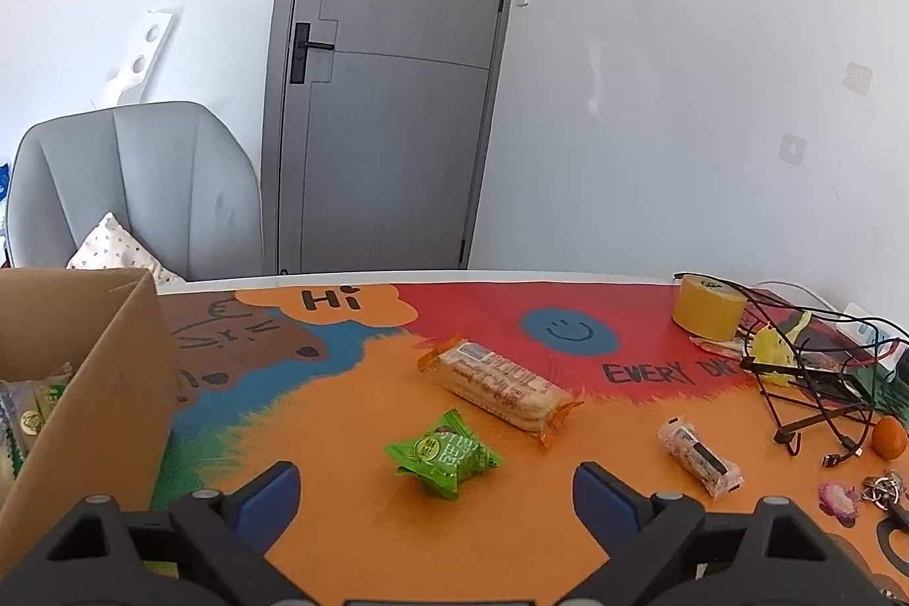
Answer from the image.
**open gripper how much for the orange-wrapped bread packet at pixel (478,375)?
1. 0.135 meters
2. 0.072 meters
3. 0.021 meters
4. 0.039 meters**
4

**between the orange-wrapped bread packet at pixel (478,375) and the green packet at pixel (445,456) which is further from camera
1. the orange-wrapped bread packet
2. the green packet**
1

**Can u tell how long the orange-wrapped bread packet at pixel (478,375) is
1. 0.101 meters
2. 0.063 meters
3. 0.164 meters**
1

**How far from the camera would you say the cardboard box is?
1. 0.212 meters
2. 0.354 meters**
1

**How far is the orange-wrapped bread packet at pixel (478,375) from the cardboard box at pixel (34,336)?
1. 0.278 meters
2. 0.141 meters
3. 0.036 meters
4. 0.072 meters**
1

